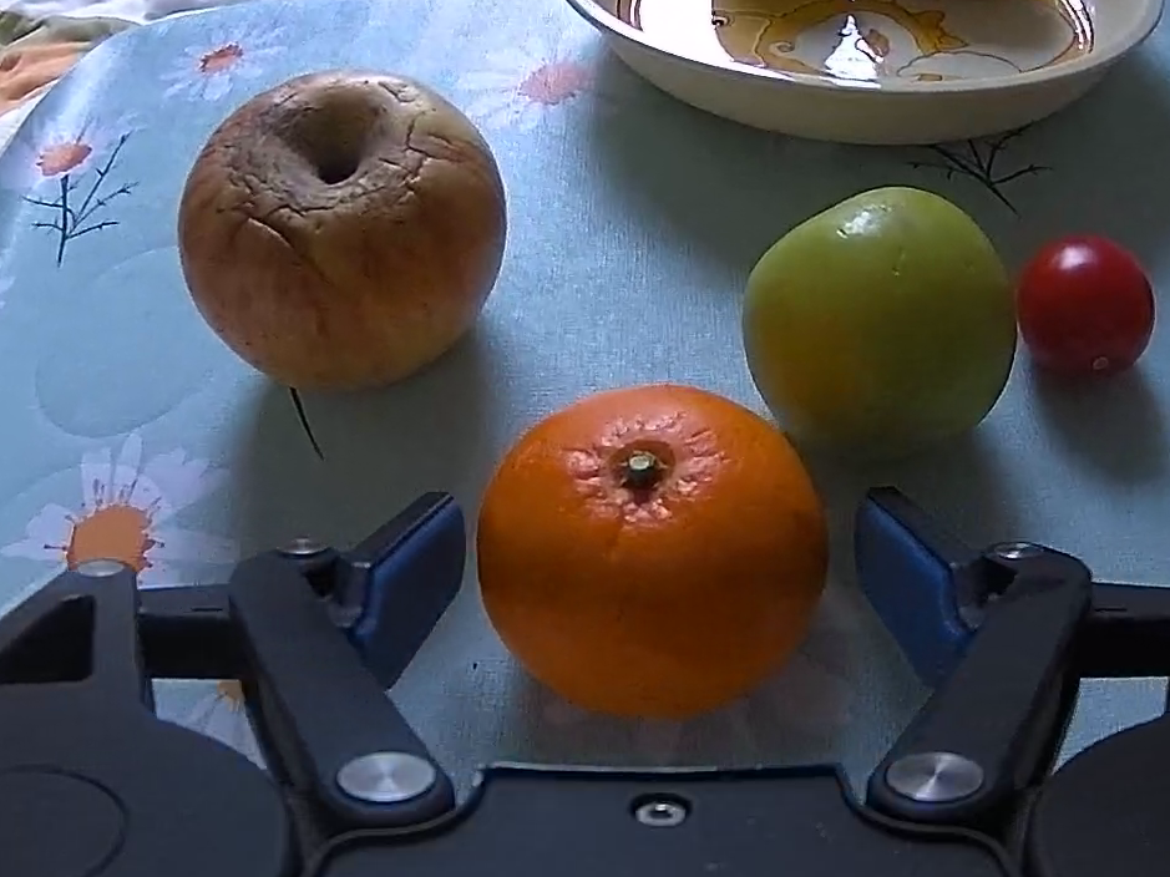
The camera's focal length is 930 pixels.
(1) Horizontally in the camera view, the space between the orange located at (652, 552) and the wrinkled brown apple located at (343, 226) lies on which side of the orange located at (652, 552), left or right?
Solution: left
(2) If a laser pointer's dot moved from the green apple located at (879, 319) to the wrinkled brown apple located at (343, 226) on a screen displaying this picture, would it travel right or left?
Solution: left
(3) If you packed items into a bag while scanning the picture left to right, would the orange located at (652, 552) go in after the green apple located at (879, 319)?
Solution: no
